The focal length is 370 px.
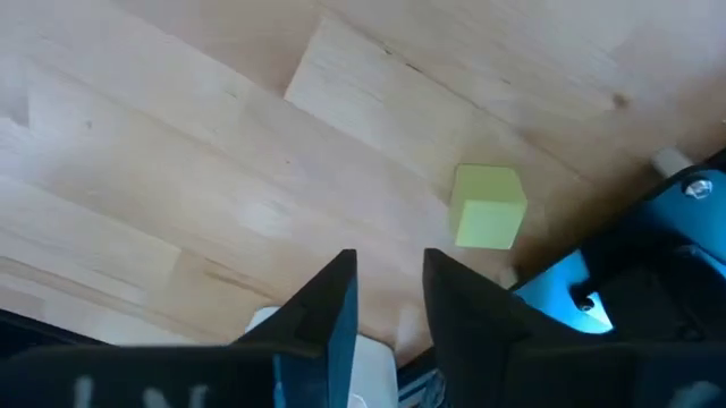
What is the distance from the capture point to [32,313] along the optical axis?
35.2cm

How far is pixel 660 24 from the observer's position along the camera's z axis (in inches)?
5.23

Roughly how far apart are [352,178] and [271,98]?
0.189ft

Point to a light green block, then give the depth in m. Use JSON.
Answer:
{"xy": [489, 205], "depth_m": 0.157}

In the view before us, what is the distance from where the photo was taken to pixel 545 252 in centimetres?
21.2

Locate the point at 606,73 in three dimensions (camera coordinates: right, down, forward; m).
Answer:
(0.097, -0.053, 0.146)

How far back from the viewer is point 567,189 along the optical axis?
0.184 meters

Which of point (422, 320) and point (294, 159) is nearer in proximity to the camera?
point (294, 159)

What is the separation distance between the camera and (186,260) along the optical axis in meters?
0.266

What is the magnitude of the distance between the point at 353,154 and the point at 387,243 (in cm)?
6.5

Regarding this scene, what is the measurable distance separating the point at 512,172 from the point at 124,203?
236 millimetres

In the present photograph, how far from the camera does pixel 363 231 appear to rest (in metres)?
0.222

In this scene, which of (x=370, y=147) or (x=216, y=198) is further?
(x=216, y=198)

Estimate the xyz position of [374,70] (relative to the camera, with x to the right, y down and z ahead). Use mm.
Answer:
(4, -58, 160)

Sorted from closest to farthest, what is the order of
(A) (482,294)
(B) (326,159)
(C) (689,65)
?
(A) (482,294), (C) (689,65), (B) (326,159)

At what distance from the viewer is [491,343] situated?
0.068 metres

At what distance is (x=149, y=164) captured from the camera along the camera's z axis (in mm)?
213

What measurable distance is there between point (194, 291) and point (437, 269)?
0.255m
